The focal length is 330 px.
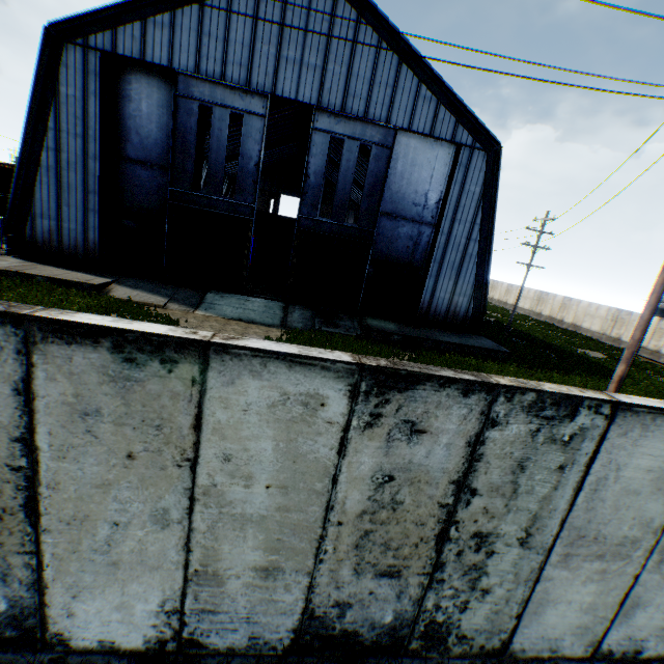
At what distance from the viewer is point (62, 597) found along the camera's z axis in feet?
10.1

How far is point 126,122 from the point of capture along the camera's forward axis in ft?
56.8

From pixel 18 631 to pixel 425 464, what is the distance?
163 inches

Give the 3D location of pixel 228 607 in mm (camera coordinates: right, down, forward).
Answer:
(-1026, 2739, 3301)

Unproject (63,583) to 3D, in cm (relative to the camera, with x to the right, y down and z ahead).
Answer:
(-244, 229, 302)

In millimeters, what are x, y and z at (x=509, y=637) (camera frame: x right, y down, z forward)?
(2066, 3548, 3855)

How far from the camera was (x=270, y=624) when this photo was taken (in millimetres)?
3420

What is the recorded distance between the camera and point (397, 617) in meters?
3.58

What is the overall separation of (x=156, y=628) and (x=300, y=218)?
1817cm

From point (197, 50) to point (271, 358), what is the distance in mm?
20597

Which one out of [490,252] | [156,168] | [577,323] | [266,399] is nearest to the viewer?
[266,399]

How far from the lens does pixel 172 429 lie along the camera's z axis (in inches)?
106

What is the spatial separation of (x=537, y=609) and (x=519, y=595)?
0.38m

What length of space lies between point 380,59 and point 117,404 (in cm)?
2114

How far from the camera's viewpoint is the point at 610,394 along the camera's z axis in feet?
10.5

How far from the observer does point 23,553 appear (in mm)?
2893

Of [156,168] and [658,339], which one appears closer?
[156,168]

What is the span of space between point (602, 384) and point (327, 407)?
66.7 ft

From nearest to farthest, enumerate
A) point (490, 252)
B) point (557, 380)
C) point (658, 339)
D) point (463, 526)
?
point (463, 526) → point (557, 380) → point (490, 252) → point (658, 339)

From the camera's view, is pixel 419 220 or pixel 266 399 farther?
pixel 419 220

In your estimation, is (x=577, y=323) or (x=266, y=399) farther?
(x=577, y=323)

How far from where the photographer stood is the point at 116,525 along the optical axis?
2.91 m

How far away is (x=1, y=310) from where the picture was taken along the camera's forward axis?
2.32 metres
